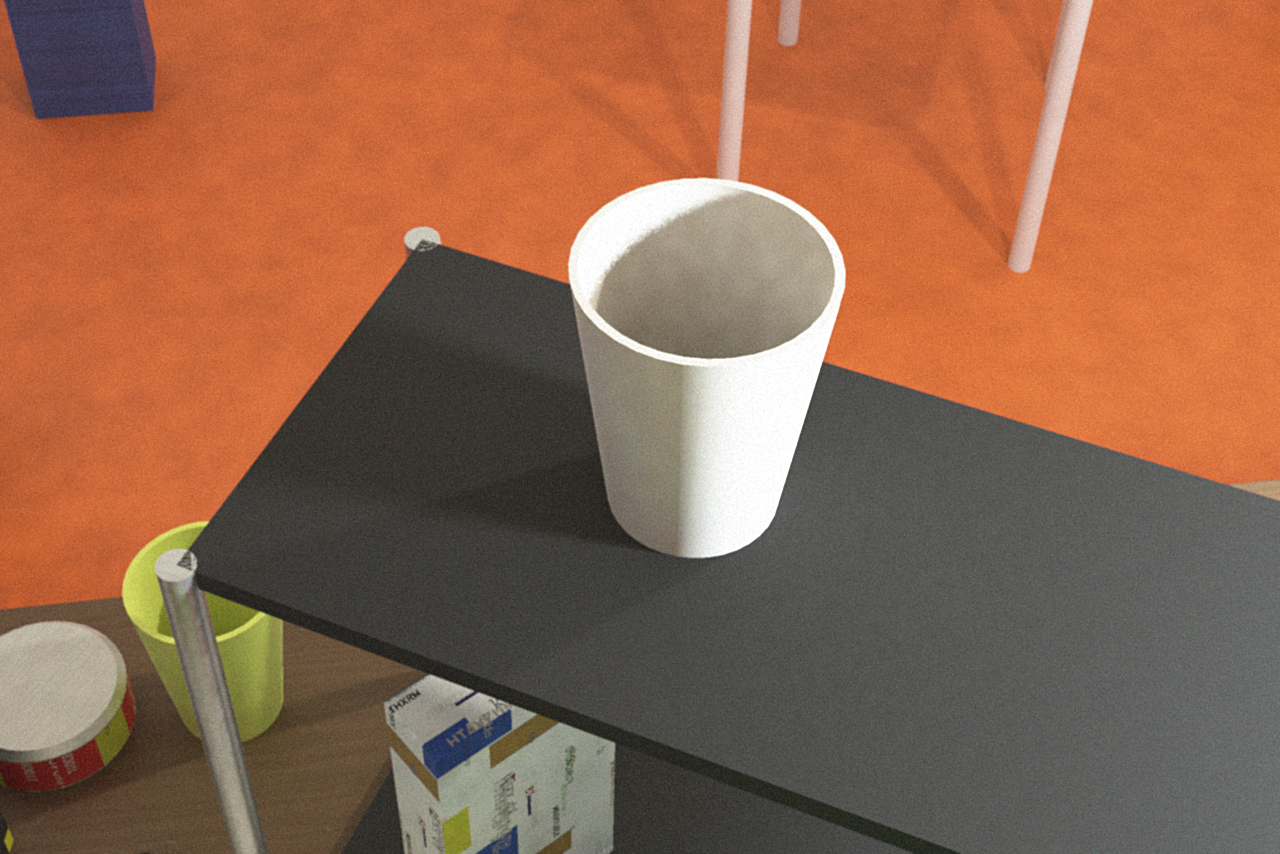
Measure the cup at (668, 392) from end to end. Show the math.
Real span ≈ 12.8 cm
Opposite edges: (626, 531), (734, 182)
Span in the image = √((734 − 626)² + (531 − 182)²) = 365 px
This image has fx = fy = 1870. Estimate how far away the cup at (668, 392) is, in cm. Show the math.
Distance = focal length × real span / span in the image = 1870 × 12.8 / 365 = 65.6 cm
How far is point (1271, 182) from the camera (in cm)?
247.5
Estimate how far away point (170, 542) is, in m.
0.918
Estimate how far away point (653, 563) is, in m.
0.653
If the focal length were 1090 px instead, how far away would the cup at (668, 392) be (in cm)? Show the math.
Distance = focal length × real span / span in the image = 1090 × 12.8 / 365 = 38.2 cm
